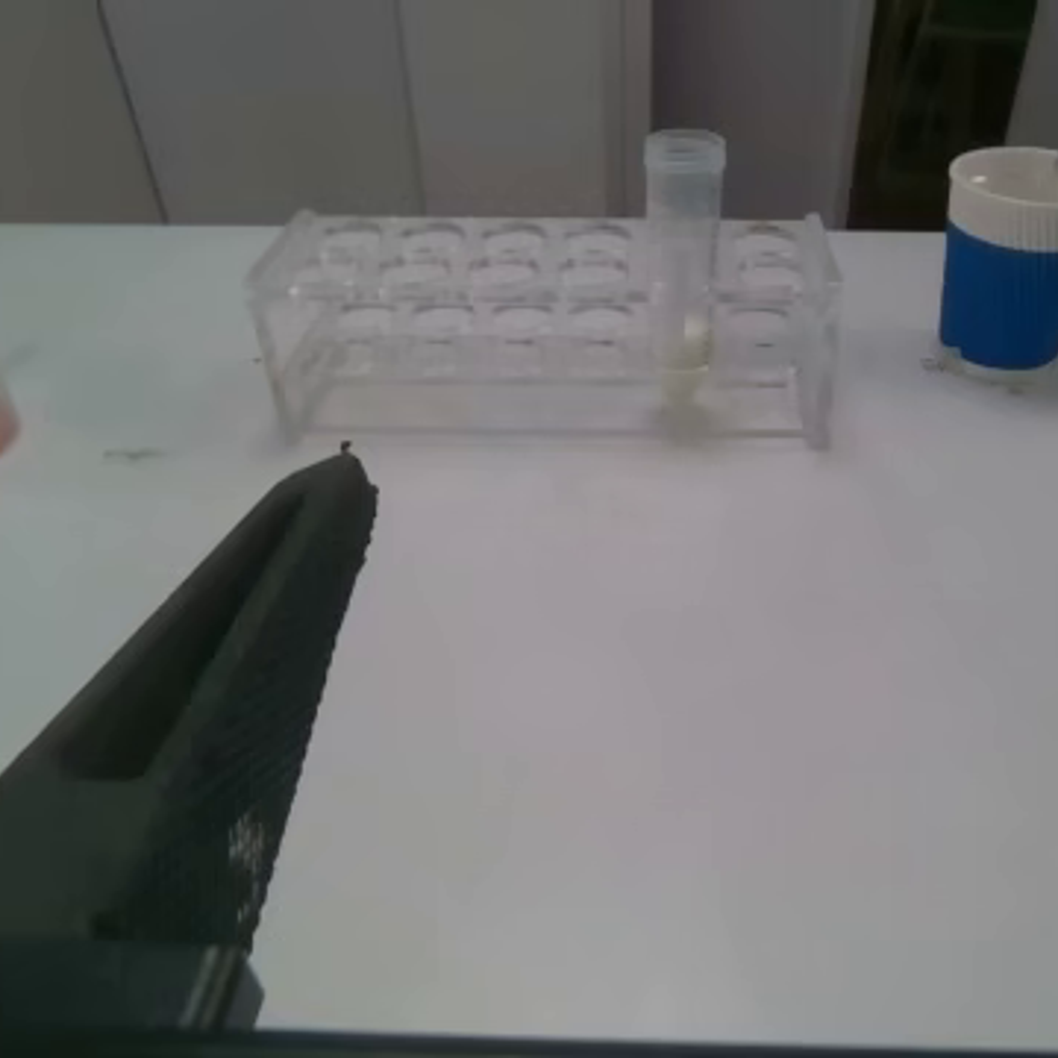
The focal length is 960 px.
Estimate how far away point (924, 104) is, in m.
2.810
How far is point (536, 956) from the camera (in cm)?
24.2
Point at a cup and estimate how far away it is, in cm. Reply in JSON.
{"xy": [1030, 221], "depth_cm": 40.2}
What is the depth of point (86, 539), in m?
0.368
